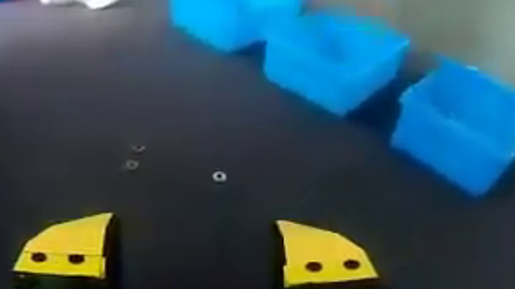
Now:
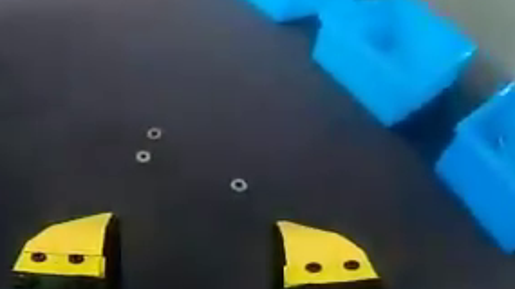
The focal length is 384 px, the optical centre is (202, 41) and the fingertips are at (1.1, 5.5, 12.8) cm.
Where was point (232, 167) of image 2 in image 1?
[211, 164]
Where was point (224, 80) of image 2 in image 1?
[191, 101]
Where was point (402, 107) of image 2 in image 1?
[352, 99]
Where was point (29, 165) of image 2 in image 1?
[28, 187]
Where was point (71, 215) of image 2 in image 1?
[71, 216]
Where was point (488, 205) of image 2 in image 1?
[448, 159]
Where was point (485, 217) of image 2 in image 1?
[447, 170]
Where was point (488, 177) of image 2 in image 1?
[443, 137]
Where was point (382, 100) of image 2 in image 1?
[333, 96]
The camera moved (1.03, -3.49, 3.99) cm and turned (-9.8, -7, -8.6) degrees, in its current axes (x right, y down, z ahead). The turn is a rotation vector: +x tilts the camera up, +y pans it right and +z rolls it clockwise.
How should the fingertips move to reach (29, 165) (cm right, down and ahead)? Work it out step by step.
In image 1: (28, 187)
Lens distortion: large, but it has little effect on this depth
With the camera's turn undone = (28, 187) rotated by (9.8, 7, 8.6) degrees = (74, 90)
Parallax in y = 90 − 165 = -75 px
Pixels from centre = 90 − 41 = 49 px
Depth = (focal length × move down − pixels from centre × move ahead) / parallax = (384 × (-3.49) − 49 × 3.99) / (-75) = (-1340.16 − 195.51) / (-75) = -1535.67 / (-75) = 20.5 cm
Right of the camera ≈ -10.4 cm
Down from the camera ≈ 7.5 cm
Offset = (right, down, depth) − fingertips = (-10.4, 7.5, 20.5) − (1.1, 5.5, 12.8) = (-11.5, 2.0, 7.7) cm
If I closed now, would that point be between the fingertips? no
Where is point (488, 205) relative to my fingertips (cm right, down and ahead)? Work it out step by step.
In image 1: (448, 159)
Lens distortion: too large to triangulate
Estimated depth ≈ 21.2 cm
Right of the camera ≈ 21.8 cm
Down from the camera ≈ 12.5 cm
Offset = (right, down, depth) − fingertips = (21.8, 12.5, 21.2) − (1.1, 5.5, 12.8) = (20.7, 7.0, 8.4) cm
If I closed now, would that point be between the fingertips? no
